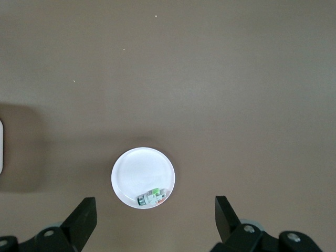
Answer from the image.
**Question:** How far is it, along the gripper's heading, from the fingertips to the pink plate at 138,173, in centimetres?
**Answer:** 42

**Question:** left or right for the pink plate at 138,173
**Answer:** left

